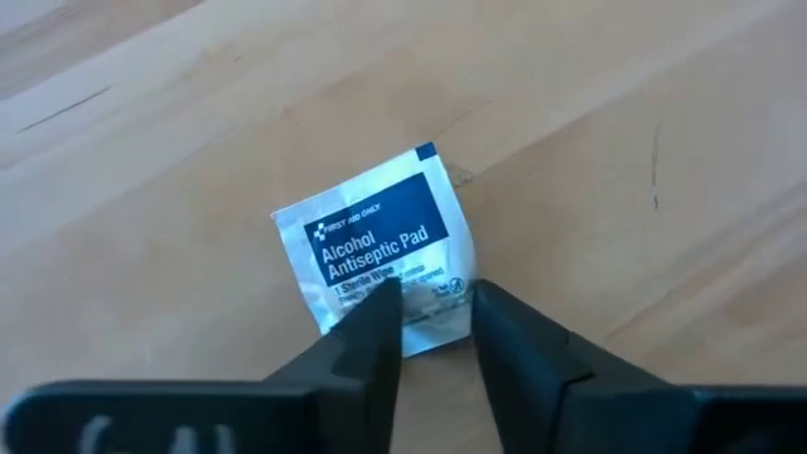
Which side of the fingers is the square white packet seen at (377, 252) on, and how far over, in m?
0.018 m to the left

